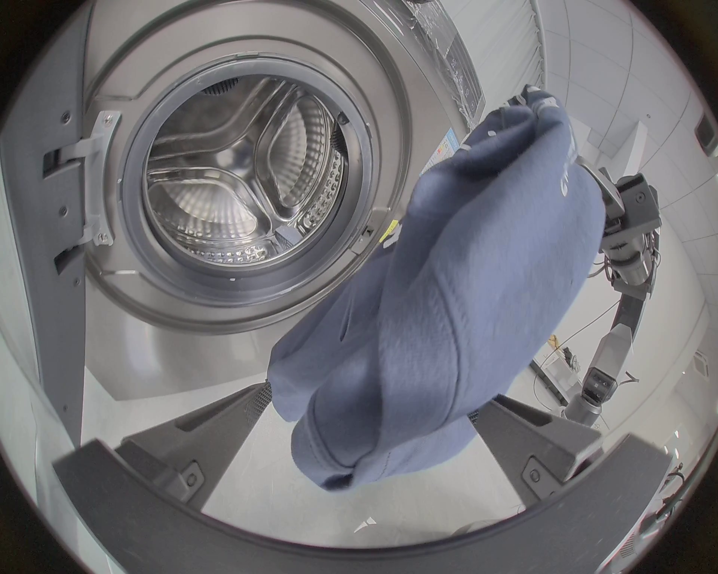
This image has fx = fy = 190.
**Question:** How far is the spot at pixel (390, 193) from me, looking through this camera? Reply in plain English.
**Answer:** Close to 31.8 cm.

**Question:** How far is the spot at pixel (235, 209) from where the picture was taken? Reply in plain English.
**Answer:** Its depth is about 42.7 cm.

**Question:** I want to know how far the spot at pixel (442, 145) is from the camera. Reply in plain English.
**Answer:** About 28.7 cm from the camera.

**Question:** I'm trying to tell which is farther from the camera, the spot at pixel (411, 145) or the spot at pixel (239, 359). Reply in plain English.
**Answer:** The spot at pixel (239, 359), by depth.

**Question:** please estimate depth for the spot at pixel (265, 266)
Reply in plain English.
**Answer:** Around 33.9 cm.

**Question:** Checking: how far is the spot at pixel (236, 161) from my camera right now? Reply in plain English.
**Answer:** That's 34.6 cm.

